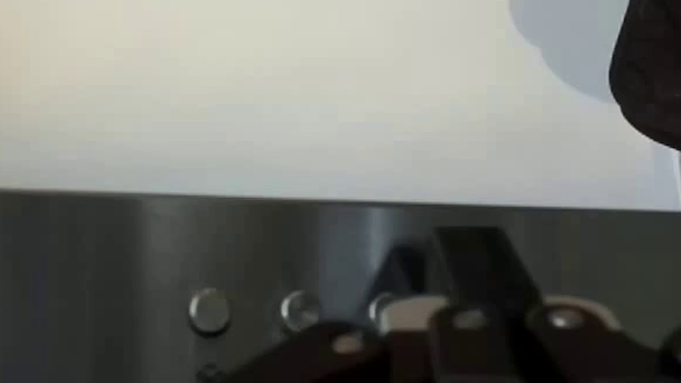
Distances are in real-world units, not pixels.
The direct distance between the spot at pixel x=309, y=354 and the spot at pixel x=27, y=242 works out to 0.075 meters.
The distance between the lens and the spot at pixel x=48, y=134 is 0.658 meters.
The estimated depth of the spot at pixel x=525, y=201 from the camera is 0.731 meters.
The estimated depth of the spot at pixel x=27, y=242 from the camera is 0.165 meters.
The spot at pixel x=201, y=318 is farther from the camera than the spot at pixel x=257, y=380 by 0.054 meters.
